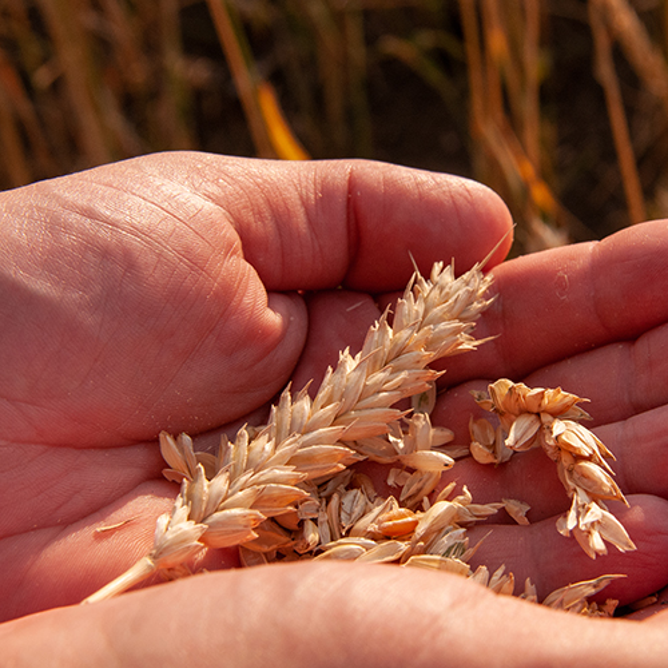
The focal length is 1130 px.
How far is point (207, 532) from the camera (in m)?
0.170
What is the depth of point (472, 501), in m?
0.192
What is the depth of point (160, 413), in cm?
19.2
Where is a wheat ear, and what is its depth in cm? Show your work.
Pixel: (309, 428)
Edges: (88, 600), (489, 279)
Size in the image = sqrt((489 - 88)^2 + (600 - 279)^2) = 514 px
Physical size ≈ 8.3 cm
Depth = focal length * physical size / size in the image = 1130 * 8.3 / 514 = 18.2 cm
